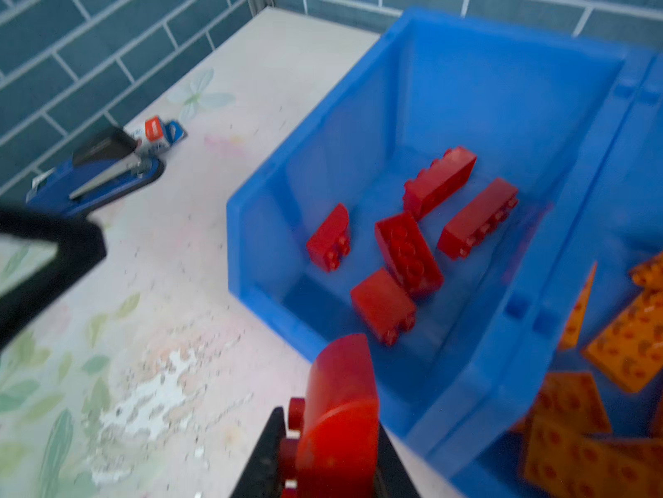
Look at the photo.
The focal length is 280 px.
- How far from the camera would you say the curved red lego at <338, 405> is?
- 6.5 cm
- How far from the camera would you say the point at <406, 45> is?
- 23.2 cm
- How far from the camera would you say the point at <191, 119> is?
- 39.5 cm
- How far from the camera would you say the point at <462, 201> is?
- 27.0 cm
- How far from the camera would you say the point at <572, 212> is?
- 13.6 cm
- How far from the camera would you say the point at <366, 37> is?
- 42.0 cm
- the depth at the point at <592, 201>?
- 13.7 cm
